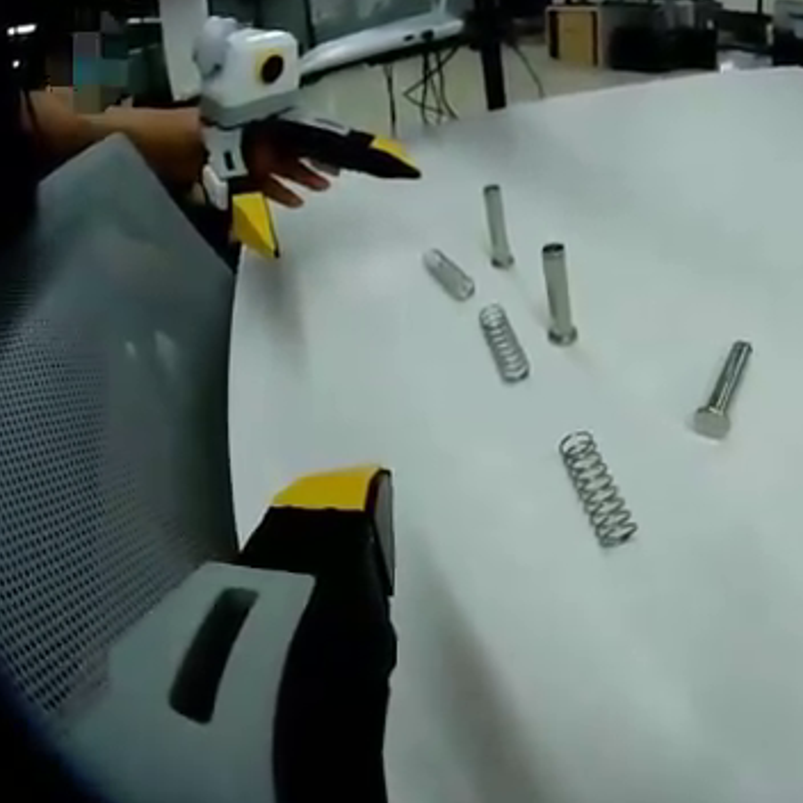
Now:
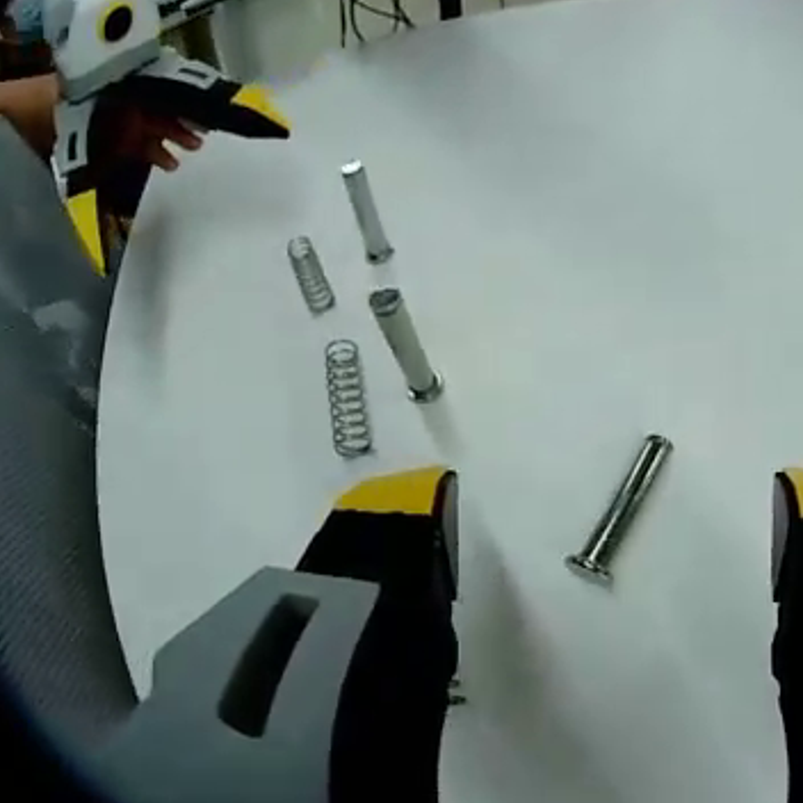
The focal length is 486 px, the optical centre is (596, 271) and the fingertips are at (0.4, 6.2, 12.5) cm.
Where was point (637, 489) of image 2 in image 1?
[733, 370]
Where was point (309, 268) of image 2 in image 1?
[446, 271]
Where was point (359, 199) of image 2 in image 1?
[492, 210]
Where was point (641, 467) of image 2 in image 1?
[734, 358]
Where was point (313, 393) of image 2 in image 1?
[470, 347]
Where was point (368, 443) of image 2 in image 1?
[525, 373]
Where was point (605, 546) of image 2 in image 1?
[718, 403]
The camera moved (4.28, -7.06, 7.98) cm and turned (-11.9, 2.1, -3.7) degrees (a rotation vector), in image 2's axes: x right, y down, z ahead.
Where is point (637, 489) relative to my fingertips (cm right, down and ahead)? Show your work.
Same point in image 1: (733, 370)
Lens distortion: noticeable, but triangulation still works here
With the camera's turn undone = (733, 370) rotated by (11.9, -2.1, 3.7) degrees = (708, 275)
Shift in y = 275 - 489 = -214 px
Pixels from centre = 275 - 271 = 4 px
Depth = (focal length * move down - pixels from centre * move ahead) / shift = (486 * (-7.06) - 4 * 7.98) / (-214) = (-3431.16 - 31.92) / (-214) = -3463.08 / (-214) = 16.2 cm
Right of the camera: about 1.5 cm
Down from the camera: about 7.9 cm
From the fingertips = (right, down, depth) - fingertips = (1.5, 7.9, 16.2) - (0.4, 6.2, 12.5) = (1.1, 1.7, 3.7) cm
If I closed now, would that point be between the fingertips? no
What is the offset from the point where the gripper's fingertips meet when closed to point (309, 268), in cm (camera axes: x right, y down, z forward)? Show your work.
Same point in image 1: (446, 271)
Lens distortion: too large to triangulate
Depth: about 23.2 cm
Right of the camera: about -15.7 cm
Down from the camera: about -0.2 cm
From the fingertips = (right, down, depth) - fingertips = (-15.7, -0.2, 23.2) - (0.4, 6.2, 12.5) = (-16.1, -6.4, 10.7) cm
If I closed now, would that point be between the fingertips? no
